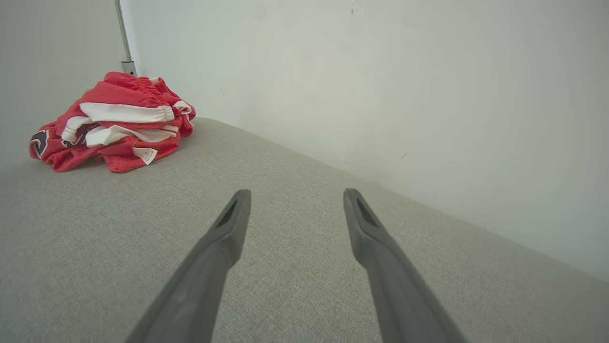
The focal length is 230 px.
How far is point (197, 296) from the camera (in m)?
0.06
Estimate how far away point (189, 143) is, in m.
0.40
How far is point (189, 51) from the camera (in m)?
0.76
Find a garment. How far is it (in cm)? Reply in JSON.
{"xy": [114, 124], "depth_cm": 30.4}
